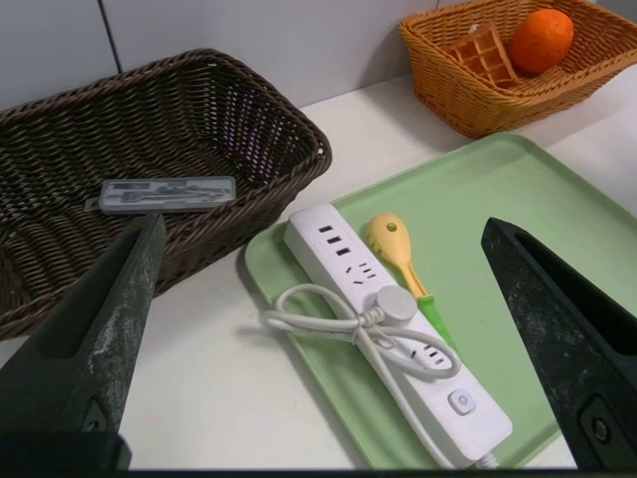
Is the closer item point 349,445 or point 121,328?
point 121,328

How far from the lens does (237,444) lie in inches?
11.72

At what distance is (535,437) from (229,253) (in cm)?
28.7

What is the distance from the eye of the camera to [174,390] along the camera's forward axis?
315 mm

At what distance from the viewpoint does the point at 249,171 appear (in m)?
0.436

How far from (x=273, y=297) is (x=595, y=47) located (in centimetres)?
56.9

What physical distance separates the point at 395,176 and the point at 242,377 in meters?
0.259

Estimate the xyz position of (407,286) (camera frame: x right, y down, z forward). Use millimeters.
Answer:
(78, 42, 385)

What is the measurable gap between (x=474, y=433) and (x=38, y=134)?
41.1cm

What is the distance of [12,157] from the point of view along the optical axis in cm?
34.5

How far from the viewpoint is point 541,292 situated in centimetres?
9.7

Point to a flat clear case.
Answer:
(164, 194)

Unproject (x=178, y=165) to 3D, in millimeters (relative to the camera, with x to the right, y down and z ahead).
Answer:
(-148, -77, 443)

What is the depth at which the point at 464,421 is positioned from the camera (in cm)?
29.1

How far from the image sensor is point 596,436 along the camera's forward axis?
81 millimetres

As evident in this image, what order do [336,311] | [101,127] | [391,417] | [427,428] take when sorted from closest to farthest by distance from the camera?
[427,428] < [391,417] < [336,311] < [101,127]

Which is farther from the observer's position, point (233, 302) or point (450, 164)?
point (450, 164)

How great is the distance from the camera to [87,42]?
347 millimetres
